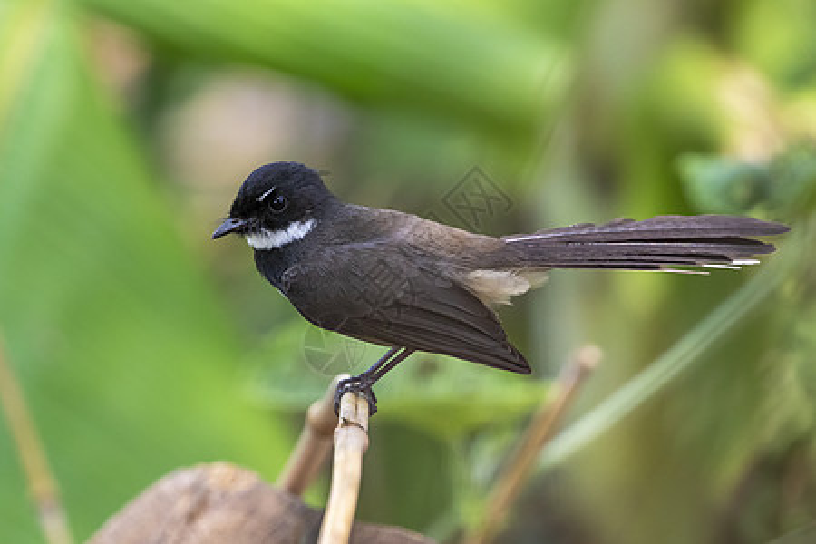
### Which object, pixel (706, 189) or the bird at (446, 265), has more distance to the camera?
The farther one is pixel (706, 189).

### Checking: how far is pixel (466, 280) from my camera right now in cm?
Maybe 61.0 cm.

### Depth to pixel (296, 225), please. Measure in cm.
Roughly 57.8 cm.

